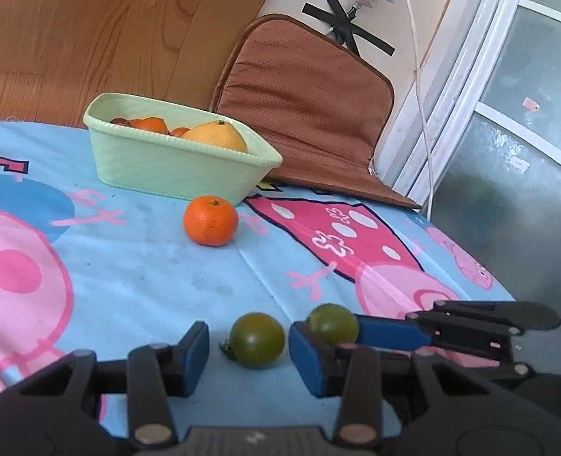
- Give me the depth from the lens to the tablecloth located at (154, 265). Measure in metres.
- 0.199 metres
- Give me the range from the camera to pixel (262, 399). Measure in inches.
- 5.8 inches
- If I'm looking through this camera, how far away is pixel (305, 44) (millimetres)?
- 503 millimetres
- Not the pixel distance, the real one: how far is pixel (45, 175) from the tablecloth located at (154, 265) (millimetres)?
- 139 millimetres
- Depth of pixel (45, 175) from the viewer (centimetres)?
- 23.5 centimetres
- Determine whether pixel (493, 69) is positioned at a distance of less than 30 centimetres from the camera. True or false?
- false
